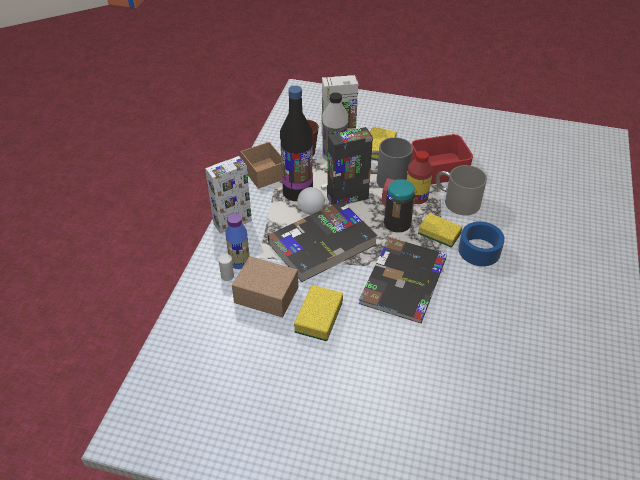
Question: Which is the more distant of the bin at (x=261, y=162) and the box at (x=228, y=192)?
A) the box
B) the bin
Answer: B)

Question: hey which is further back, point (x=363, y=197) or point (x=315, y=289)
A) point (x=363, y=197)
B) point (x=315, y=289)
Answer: A)

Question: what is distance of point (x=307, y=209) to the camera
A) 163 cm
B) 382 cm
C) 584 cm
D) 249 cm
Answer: A)

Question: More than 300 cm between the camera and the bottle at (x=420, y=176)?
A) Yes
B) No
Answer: B)

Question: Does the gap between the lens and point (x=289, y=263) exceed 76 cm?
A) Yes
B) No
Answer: A)

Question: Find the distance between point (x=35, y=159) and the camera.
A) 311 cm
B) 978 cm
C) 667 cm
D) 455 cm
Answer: A)

